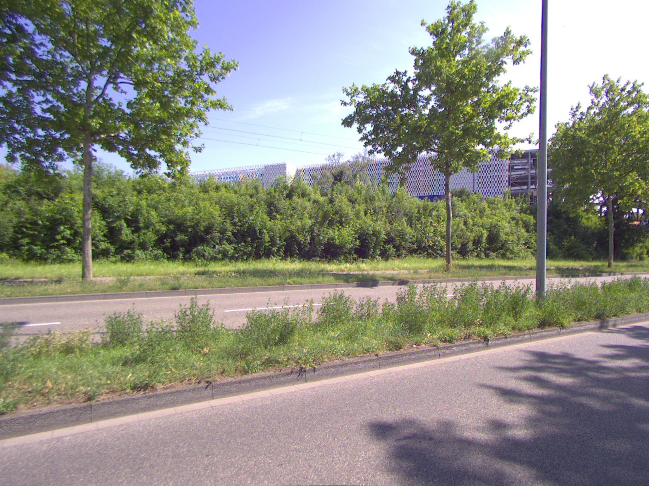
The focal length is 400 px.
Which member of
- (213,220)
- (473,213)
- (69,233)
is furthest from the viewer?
(473,213)

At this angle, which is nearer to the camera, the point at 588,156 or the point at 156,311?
the point at 156,311

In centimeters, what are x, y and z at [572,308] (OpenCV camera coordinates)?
(464, 118, 737)

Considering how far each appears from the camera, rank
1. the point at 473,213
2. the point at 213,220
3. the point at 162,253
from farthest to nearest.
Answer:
1. the point at 473,213
2. the point at 213,220
3. the point at 162,253

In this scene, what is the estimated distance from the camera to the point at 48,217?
2099 cm

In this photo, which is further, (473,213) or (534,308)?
(473,213)

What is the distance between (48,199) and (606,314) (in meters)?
23.5

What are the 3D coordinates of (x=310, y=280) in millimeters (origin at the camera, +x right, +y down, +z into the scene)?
(-453, 1224, 13466)

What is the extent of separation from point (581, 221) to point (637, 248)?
700 centimetres

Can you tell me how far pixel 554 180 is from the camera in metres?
26.5

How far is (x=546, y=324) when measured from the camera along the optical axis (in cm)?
669

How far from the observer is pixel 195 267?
728 inches

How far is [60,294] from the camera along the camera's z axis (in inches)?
391

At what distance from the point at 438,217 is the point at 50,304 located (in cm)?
3119

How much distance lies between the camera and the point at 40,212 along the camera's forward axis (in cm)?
2060

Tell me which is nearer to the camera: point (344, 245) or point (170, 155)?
point (170, 155)

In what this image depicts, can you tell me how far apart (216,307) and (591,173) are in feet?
78.7

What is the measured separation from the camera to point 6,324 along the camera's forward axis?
272 inches

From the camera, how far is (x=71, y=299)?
9.83 metres

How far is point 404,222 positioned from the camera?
1424 inches

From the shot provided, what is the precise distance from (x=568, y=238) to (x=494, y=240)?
12.4 meters

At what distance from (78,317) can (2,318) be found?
1.32 m

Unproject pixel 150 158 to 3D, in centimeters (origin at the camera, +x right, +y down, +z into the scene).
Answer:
(-588, -274, 1363)
